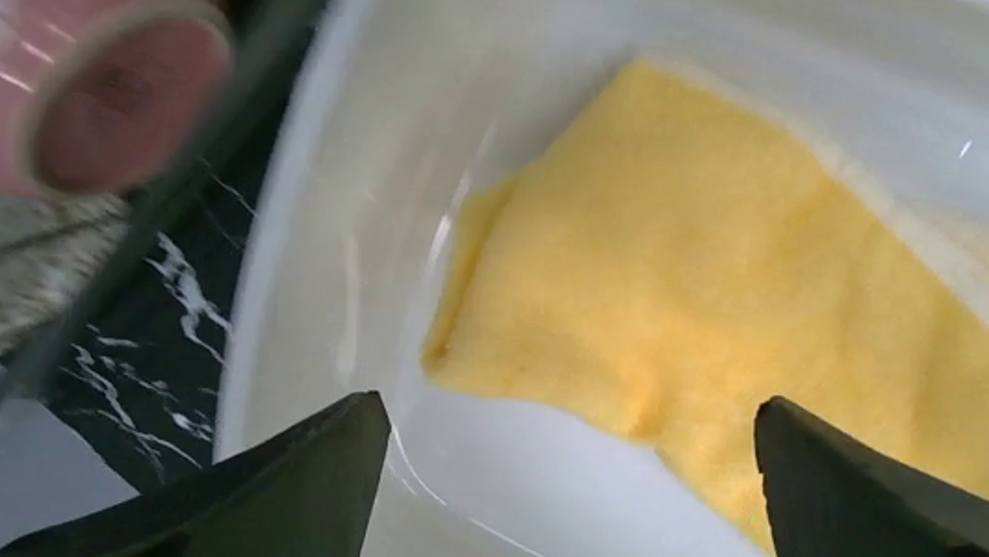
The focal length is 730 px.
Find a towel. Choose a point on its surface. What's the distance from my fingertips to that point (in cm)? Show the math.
Where the fingertips would meet: at (566, 414), depth ≈ 14.9 cm
Towel: at (678, 272), depth ≈ 22.9 cm
Ahead = object depth − fingertip depth = 22.9 − 14.9 = 8.0 cm
Right of the fingertips ≈ 3.4 cm
Down from the fingertips ≈ -3.5 cm
Total distance = √(ahead² + right² + down²) = √(8.0² + 3.4² + (-3.5)²) = 9.4 cm
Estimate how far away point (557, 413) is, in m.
0.29
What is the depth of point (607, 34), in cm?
24.2
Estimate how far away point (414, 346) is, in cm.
28.5
